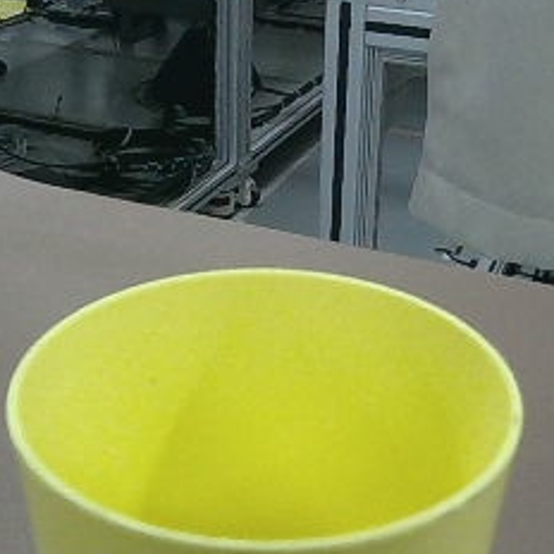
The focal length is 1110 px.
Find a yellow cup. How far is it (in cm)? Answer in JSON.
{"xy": [266, 457], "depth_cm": 20.9}
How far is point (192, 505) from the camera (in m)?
0.208
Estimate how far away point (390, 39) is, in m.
0.989
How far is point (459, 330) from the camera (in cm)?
18.4
